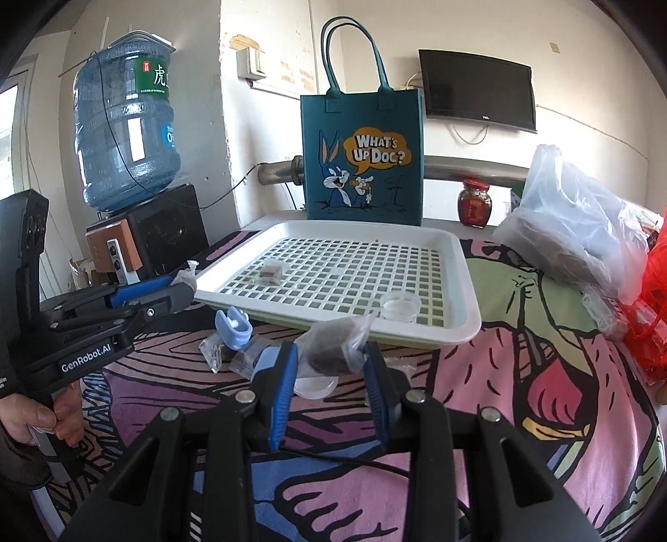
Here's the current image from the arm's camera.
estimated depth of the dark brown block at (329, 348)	12 centimeters
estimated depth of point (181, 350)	23 centimeters
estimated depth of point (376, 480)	12 centimeters
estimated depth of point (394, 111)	42 centimeters
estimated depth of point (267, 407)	7 centimeters
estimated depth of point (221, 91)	44 centimeters
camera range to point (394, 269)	32 centimeters
